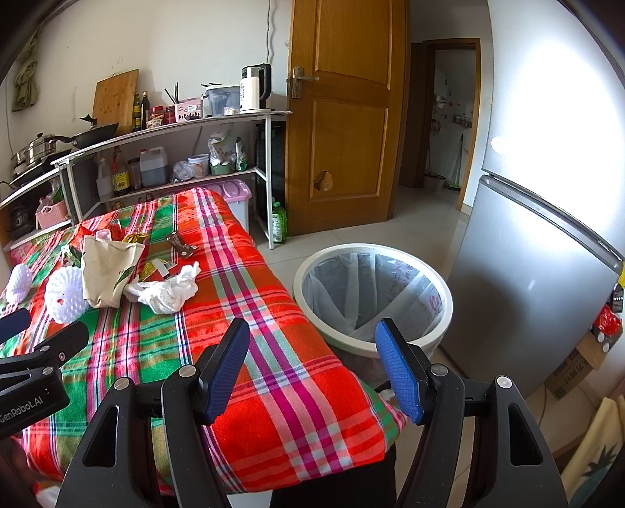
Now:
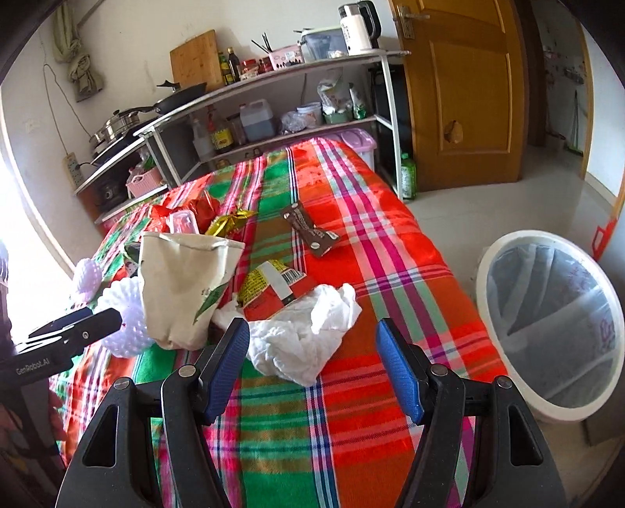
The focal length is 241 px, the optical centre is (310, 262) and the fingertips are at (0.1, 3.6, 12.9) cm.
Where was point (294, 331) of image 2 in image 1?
[168, 283]
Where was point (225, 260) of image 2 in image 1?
[134, 254]
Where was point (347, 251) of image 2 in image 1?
[202, 256]
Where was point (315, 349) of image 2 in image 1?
[178, 293]
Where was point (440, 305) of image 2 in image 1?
[252, 278]
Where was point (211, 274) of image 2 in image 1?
[124, 263]
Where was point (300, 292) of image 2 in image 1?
[173, 272]
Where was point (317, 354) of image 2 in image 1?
[180, 295]
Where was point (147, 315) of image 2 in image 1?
[85, 286]
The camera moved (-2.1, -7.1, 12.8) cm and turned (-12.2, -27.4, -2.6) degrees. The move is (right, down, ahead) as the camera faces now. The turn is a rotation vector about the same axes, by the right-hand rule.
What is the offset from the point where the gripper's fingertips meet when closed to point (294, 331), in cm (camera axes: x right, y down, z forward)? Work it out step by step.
Same point in image 1: (168, 283)
Lens distortion: large, but it mostly cancels out here
With the camera's turn undone = (168, 283) rotated by (12.2, 27.4, 2.6) degrees = (297, 228)
Disparity in y = 228 − 331 = -103 px
Pixels from centre = 228 − 262 = -34 px
Depth = (focal length × move down − pixels from centre × move ahead) ÷ disparity = (241 × (-7.1) − (-34) × 12.8) ÷ (-103) = (-1711.1 − (-435.2)) ÷ (-103) = -1275.9 ÷ (-103) = 12.4 cm
Right of the camera = (x − centre x) × depth ÷ focal length = (294 − 310) × 12.4 ÷ 241 = -0.8 cm
Down from the camera = (y − centre y) × depth ÷ focal length = (331 − 262) × 12.4 ÷ 241 = 3.6 cm
Offset = (right, down, depth) − fingertips = (-0.8, 3.6, 12.4) − (0.1, 3.6, 12.9) = (-0.9, 0.0, -0.5) cm
Would the fingertips close on that exact spot? yes
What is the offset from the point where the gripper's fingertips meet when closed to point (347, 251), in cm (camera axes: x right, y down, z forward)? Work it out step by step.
Same point in image 1: (202, 256)
Lens distortion: small
With the camera's turn undone = (202, 256) rotated by (12.2, 27.4, 2.6) degrees = (324, 203)
Disparity in y = 203 − 251 = -48 px
Pixels from centre = 203 − 262 = -59 px
Depth = (focal length × move down − pixels from centre × move ahead) ÷ disparity = (241 × (-7.1) − (-59) × 12.8) ÷ (-48) = (-1711.1 − (-755.2)) ÷ (-48) = -955.9 ÷ (-48) = 19.9 cm
Right of the camera = (x − centre x) × depth ÷ focal length = (347 − 310) × 19.9 ÷ 241 = 3.1 cm
Down from the camera = (y − centre y) × depth ÷ focal length = (251 − 262) × 19.9 ÷ 241 = -0.9 cm
Offset = (right, down, depth) − fingertips = (3.1, -0.9, 19.9) − (0.1, 3.6, 12.9) = (3.0, -4.5, 7.0) cm
Would the fingertips close on that exact spot? no
